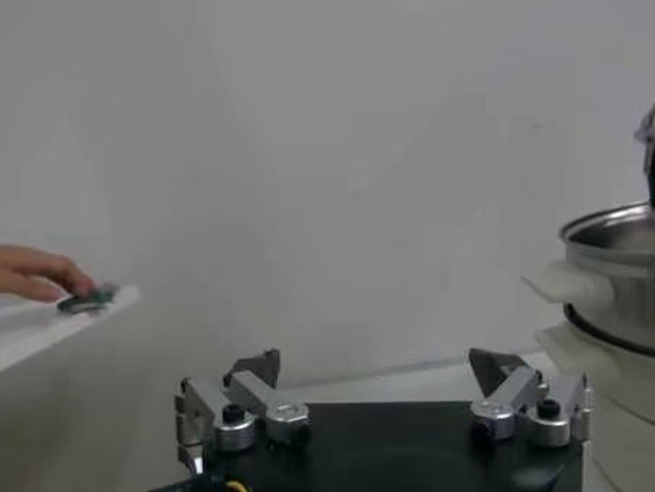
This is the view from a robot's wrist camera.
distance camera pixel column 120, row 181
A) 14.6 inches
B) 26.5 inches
B) 26.5 inches
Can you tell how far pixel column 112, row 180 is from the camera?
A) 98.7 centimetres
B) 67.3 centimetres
B) 67.3 centimetres
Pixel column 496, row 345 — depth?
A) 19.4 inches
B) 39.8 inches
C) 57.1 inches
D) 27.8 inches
D) 27.8 inches
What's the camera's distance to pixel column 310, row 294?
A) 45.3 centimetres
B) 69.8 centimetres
B) 69.8 centimetres
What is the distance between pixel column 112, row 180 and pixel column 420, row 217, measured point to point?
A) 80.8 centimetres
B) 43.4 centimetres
B) 43.4 centimetres
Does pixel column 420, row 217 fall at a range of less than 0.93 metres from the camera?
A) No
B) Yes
B) Yes
